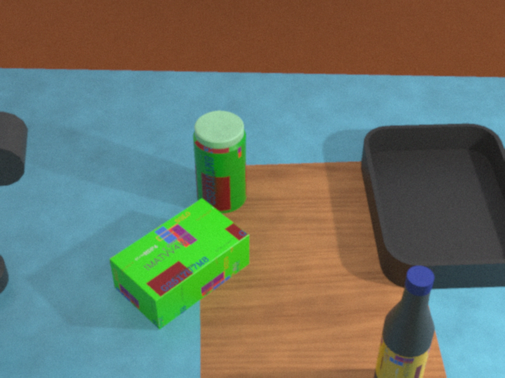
Estimate the distance that separates the bottle at [408, 329] and the spot at [170, 168]. Give it in meters. Number only.
=> 0.57
The box at [180, 262] — depth? Give it in meters. Number only.
=> 1.14
From where this photo was taken, how far away is the jar at [220, 160]? Give it in meters. Number only.
=> 1.21
Range to the bin at [437, 202]? Give it in meters. Number only.
=> 1.32
Measure the box at [180, 262] to the jar at [220, 160], straight line. Give it in meters. Number only.
=> 0.17
Work out how far the spot at [59, 183] is from the camera's viewpoint. Give it in meters. Number only.
=> 1.35
